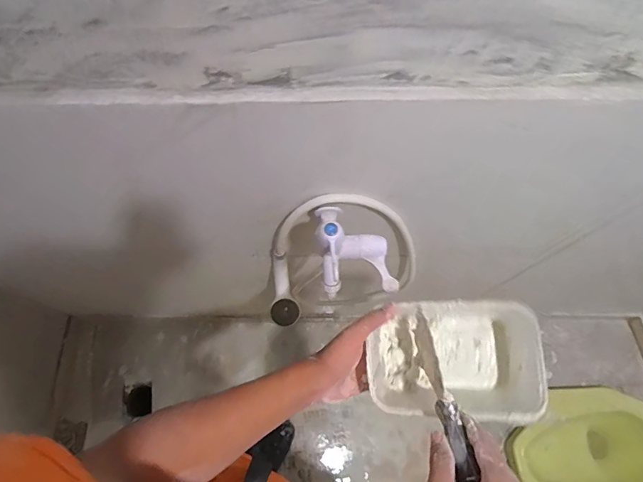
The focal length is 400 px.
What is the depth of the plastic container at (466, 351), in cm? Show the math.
Edge pixels: (365, 360), (544, 360)
Physical size: about 20.5 cm
Size in pixels = 544 - 365 = 179 px
Distance from the camera = focal length * physical size / size in pixels = 400 * 20.5 / 179 = 45.8 cm
